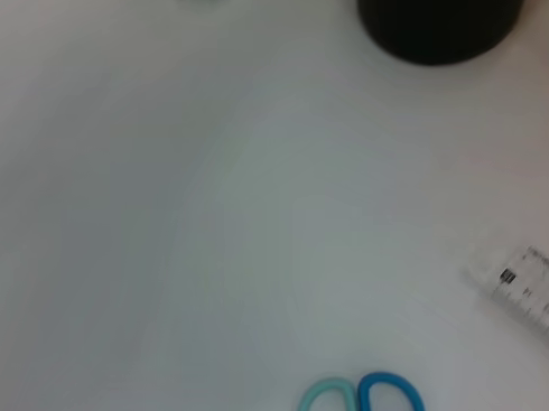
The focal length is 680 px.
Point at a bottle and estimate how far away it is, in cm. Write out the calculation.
Location: (424, 28)
Edge pixels: (365, 29), (510, 29)
Apparent size = 510 − 365 = 145 px
Real size ≈ 6.5 cm
Distance = focal length × real size / apparent size = 680 × 6.5 / 145 = 30.5 cm
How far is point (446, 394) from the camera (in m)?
0.285
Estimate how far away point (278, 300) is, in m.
0.307
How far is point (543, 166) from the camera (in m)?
0.304
